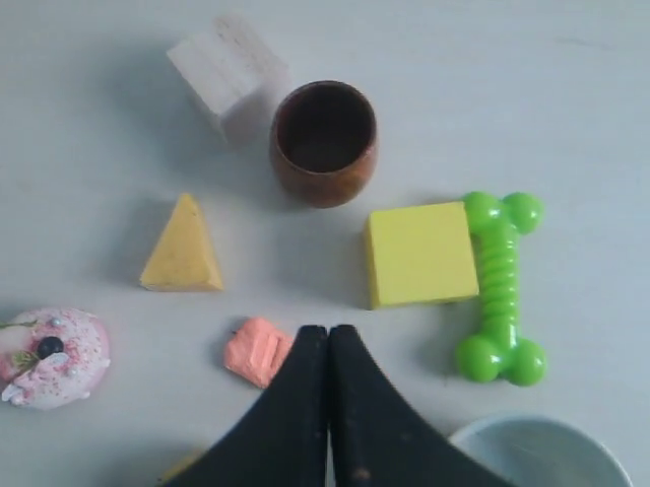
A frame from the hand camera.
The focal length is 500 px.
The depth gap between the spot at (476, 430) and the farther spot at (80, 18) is 4.6in.
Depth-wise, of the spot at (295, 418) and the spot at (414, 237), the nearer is the spot at (295, 418).
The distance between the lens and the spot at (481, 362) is 13.0in.
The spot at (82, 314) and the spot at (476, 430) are 10.3in apart.
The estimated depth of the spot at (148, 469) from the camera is 13.6in.
